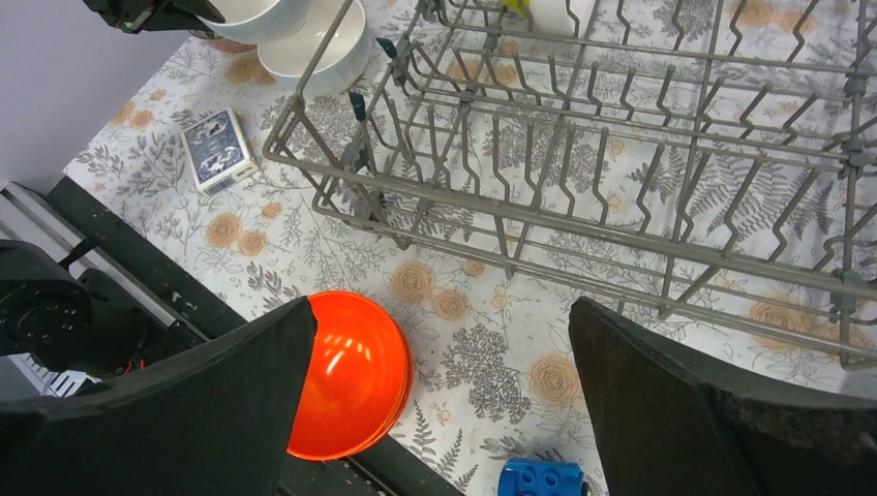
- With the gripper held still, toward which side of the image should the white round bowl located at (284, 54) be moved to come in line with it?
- right
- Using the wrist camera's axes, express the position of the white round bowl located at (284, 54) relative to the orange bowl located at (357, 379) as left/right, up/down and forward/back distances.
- left: 104 mm, up: 303 mm, forward: 140 mm
